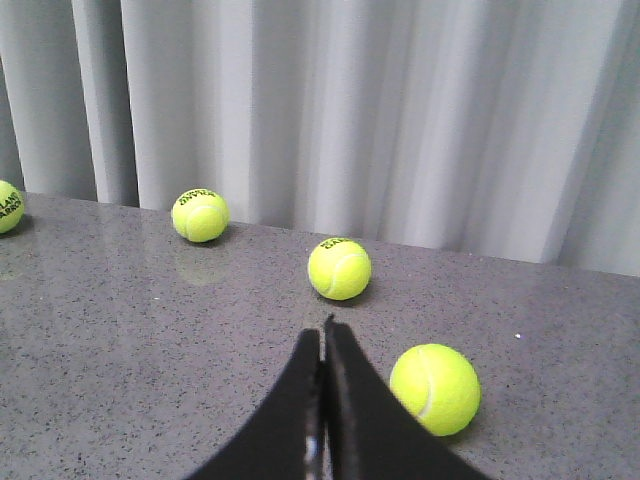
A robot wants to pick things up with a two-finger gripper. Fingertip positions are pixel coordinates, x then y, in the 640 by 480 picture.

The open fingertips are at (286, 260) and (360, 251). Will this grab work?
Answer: No

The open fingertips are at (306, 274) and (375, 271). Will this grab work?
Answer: Yes

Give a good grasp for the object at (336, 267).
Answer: [[306, 260], [371, 281]]

